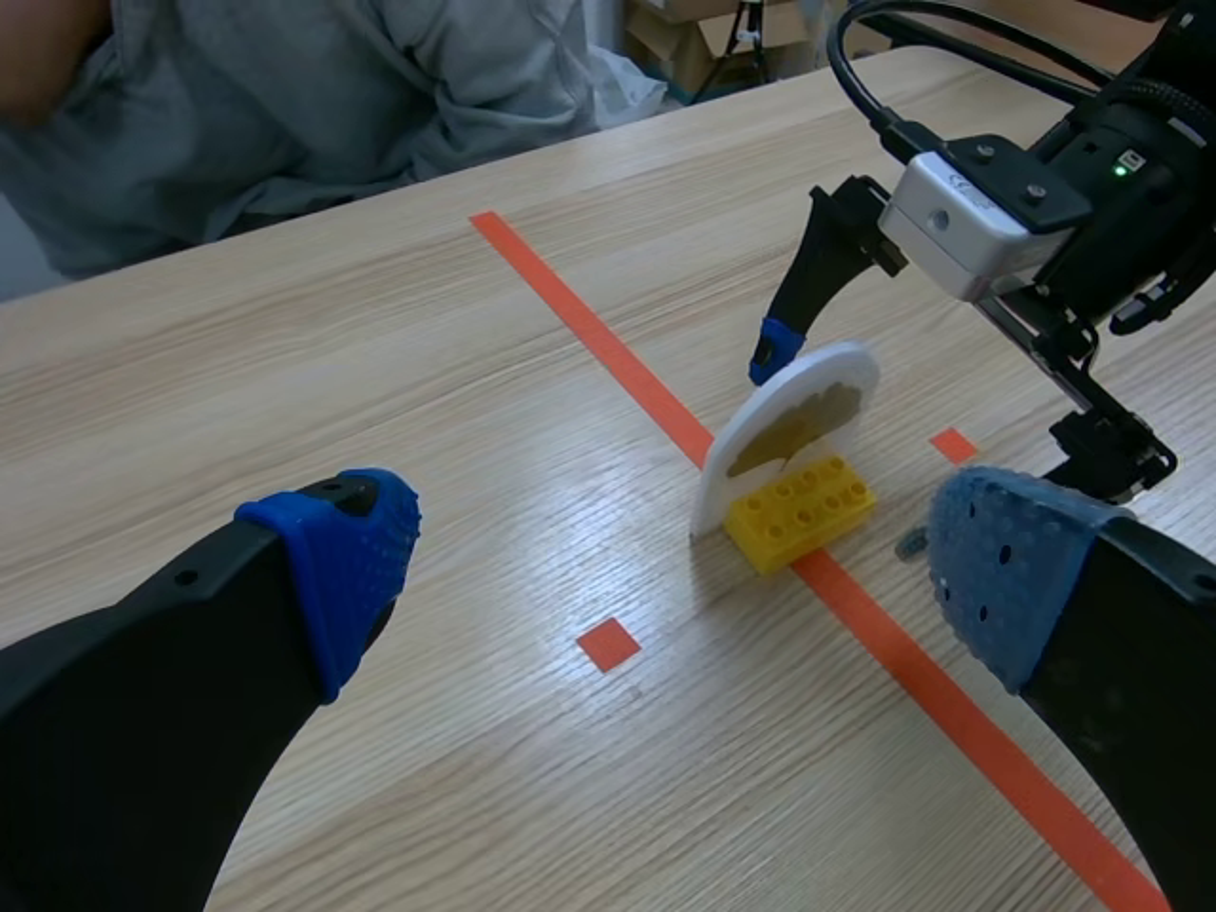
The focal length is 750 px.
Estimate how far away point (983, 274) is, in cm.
22.4
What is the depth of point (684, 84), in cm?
227.3
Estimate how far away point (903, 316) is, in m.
0.46
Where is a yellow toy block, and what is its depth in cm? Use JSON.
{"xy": [821, 502], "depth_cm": 33.8}
